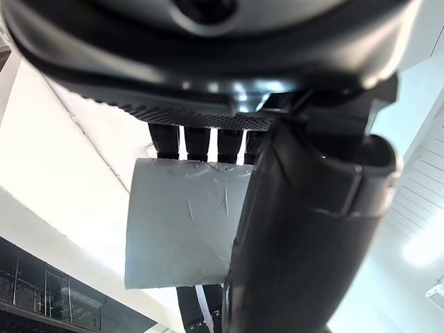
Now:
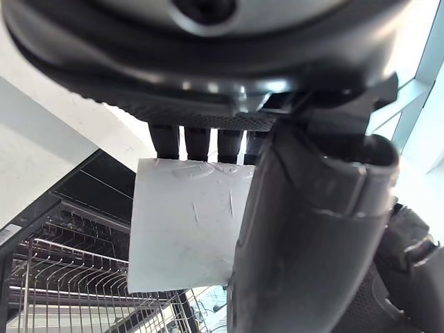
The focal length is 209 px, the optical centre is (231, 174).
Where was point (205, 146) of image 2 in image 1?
on the gripper
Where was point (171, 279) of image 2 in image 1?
moved
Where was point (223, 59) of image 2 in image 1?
on the gripper
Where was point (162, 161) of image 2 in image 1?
moved
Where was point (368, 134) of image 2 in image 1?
on the gripper
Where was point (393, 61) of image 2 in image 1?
on the gripper
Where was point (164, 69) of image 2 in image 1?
on the gripper
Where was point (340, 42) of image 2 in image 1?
on the gripper
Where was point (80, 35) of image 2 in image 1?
on the gripper
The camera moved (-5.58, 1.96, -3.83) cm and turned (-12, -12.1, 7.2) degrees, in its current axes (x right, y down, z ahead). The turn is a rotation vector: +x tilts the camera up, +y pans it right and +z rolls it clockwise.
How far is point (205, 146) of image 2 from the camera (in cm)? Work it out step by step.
In image 1: it moves with the camera, so can't triangulate
Depth by eye ≈ 12.6 cm
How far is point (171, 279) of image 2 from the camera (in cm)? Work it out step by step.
In image 1: it moved, so can't triangulate
Depth by eye ≈ 10.8 cm
